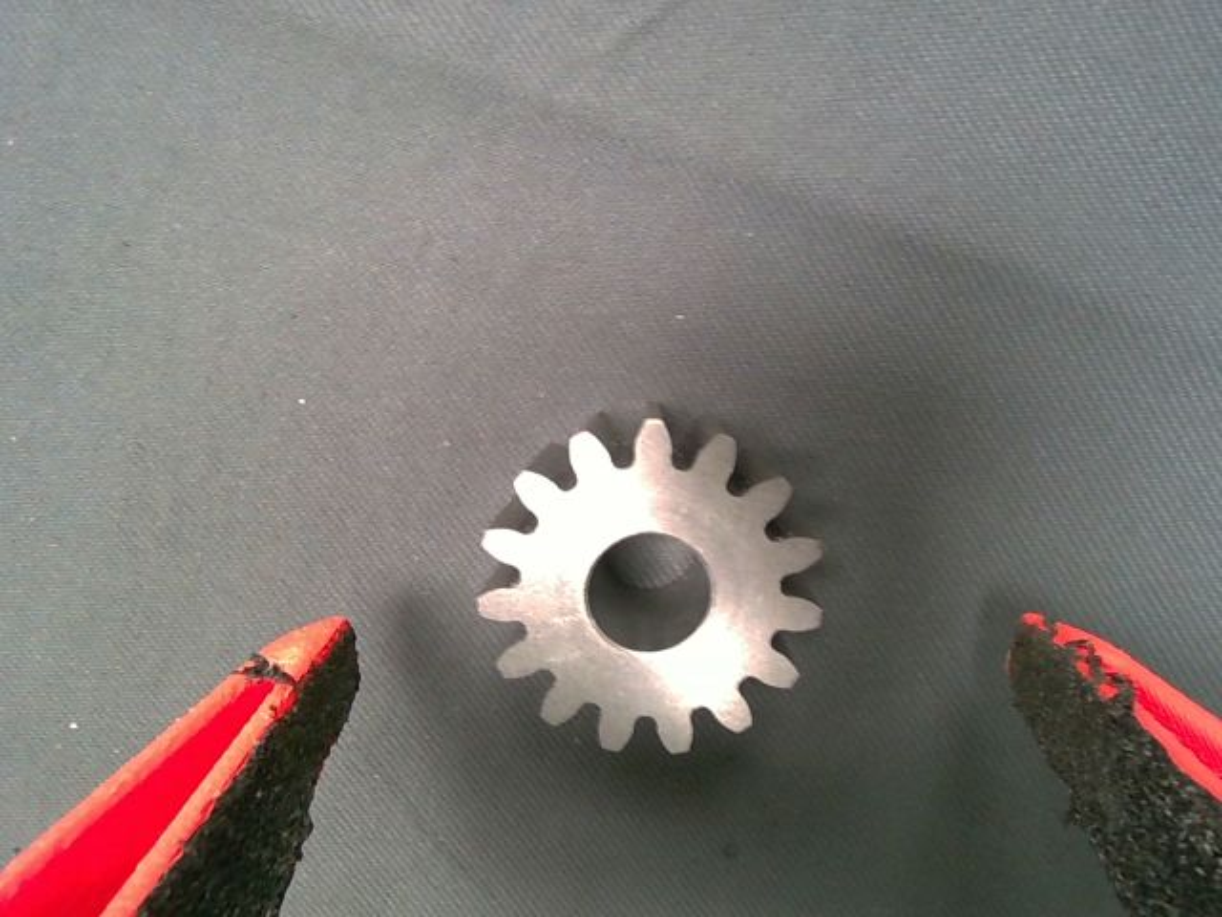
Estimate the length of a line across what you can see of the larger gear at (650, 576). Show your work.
Real size ≈ 4.0 cm
Edges: (650, 419), (650, 717)
Size in the image = 717 − 419 = 298 px
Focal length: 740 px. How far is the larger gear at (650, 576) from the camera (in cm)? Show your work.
Distance from the camera = focal length × real size ÷ size in the image = 740 × 4.0 ÷ 298 = 9.9 cm
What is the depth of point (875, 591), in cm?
11.7
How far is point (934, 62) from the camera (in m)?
0.108
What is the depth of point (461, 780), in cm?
12.3
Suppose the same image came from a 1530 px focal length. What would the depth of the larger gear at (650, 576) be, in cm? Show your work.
Distance from the camera = focal length × real size ÷ size in the image = 1530 × 4.0 ÷ 298 = 20.5 cm
